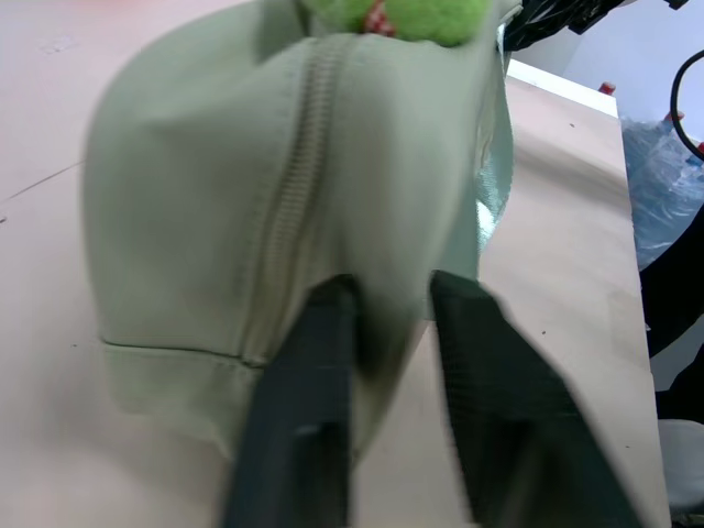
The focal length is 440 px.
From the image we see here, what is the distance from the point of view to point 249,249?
0.324 ft

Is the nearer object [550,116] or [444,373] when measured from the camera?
[444,373]

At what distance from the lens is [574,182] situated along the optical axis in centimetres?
42.2

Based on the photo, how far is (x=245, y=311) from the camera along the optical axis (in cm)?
10.5

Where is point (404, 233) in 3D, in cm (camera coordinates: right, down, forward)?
(1.0, -0.6, 8.7)

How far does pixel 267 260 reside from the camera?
0.100 metres

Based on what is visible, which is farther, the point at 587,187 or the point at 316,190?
the point at 587,187

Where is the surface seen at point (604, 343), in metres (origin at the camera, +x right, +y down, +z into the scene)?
(0.160, 0.053, 0.276)

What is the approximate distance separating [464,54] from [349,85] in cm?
3.5

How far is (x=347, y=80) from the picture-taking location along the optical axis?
86 mm

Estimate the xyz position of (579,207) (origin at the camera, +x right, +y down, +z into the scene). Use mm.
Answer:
(202, -49, 390)

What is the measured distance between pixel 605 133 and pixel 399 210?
56.0cm

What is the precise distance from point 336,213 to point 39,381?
0.540ft

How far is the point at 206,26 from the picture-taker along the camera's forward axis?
11.1 centimetres

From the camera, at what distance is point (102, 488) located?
157 millimetres

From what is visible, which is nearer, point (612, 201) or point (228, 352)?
point (228, 352)

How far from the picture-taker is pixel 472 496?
0.070m

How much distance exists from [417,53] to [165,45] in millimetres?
65

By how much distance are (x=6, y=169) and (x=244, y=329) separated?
24.1cm

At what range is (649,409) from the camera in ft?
0.809

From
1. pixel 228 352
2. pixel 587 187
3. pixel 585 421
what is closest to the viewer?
pixel 585 421

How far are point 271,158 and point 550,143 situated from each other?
455 mm

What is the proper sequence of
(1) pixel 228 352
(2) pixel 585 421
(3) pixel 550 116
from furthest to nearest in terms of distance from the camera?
(3) pixel 550 116
(1) pixel 228 352
(2) pixel 585 421
